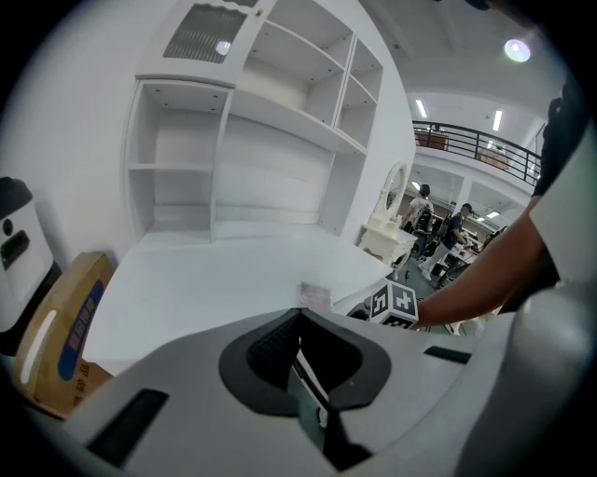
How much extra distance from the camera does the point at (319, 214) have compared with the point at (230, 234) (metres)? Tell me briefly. Looks like 0.458 m.
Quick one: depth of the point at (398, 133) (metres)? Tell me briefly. About 1.177 m from the camera.
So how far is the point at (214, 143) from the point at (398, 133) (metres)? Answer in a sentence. I'd say 1.838 m.
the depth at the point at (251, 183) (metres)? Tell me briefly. About 0.669 m from the camera.
